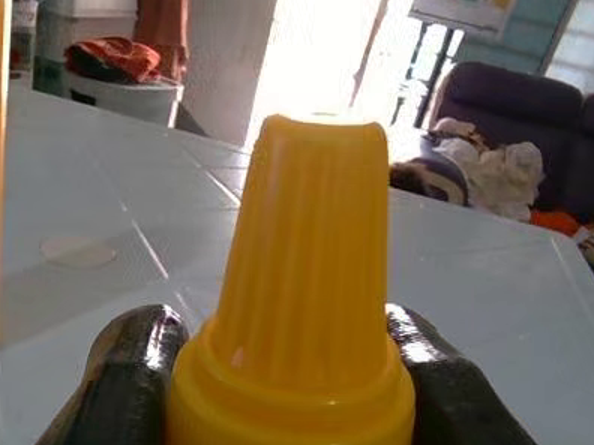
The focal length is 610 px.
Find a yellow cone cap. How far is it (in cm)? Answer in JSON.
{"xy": [288, 414], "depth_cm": 6.2}
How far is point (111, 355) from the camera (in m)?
0.074
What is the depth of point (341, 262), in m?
0.062
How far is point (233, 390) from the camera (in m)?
0.064
